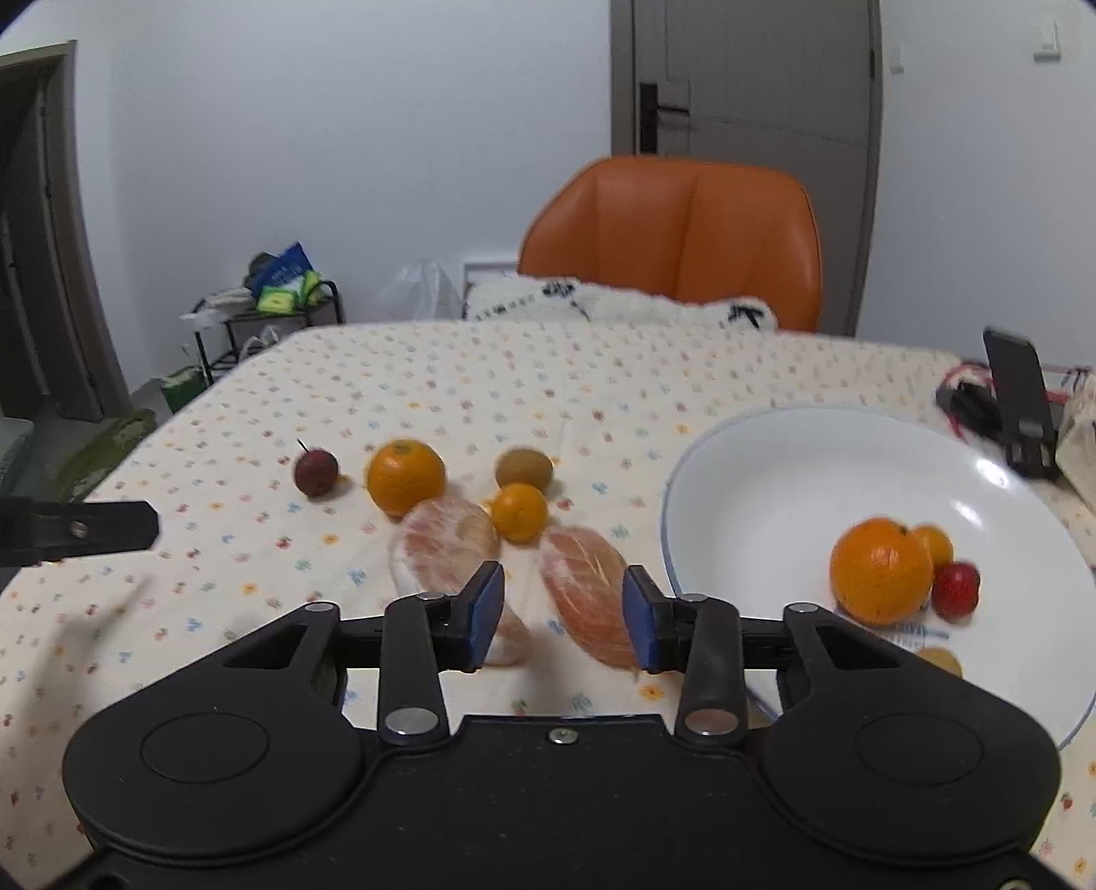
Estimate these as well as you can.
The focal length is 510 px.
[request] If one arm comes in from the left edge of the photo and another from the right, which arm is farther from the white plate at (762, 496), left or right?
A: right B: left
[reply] B
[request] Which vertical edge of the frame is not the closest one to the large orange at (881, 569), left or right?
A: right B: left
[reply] B
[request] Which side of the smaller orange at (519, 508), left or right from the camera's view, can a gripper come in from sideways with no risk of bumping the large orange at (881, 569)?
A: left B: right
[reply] A
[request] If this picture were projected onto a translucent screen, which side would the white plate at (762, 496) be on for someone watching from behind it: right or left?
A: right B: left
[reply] B
